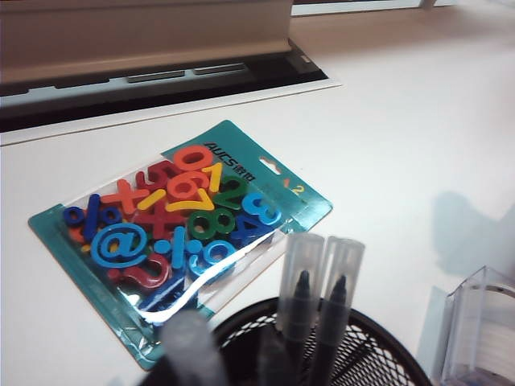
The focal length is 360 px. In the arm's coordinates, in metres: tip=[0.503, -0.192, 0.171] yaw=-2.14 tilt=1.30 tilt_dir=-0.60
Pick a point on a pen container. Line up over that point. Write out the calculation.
Pen container: pixel (371, 358)
Where the gripper would land: (222, 380)
Gap right in the image ≈ 0.055 m
Gap up in the image ≈ 0.014 m
Image right, in the arm's axes = (cos(yaw), sin(yaw)) = (cos(-2.14), sin(-2.14)) = (-0.539, -0.842)
Image up, in the arm's axes = (-sin(yaw), cos(yaw)) = (0.842, -0.539)
Move = gap right × image right + gap up × image up = 0.055 × (-0.539, -0.842) + 0.014 × (0.842, -0.539) = (-0.018, -0.054) m
Target = tip + move = (0.503, -0.192) + (-0.018, -0.054) = (0.485, -0.246) m
Length of the move = √((-0.018)² + (-0.054)²) = 0.057 m
Already lined up (within 0.02 m)? 0.057 ≥ 0.02, so no
